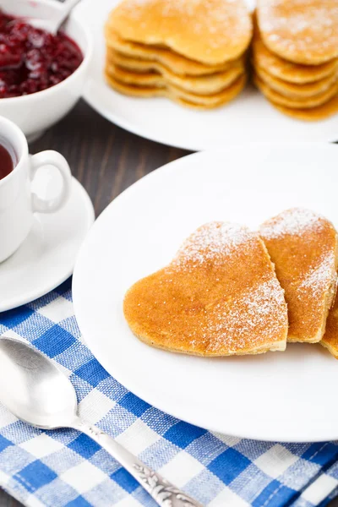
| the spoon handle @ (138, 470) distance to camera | 19 in |
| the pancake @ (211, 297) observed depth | 21 in |
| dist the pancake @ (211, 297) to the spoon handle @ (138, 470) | 4 in |
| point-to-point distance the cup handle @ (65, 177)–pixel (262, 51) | 9 in |
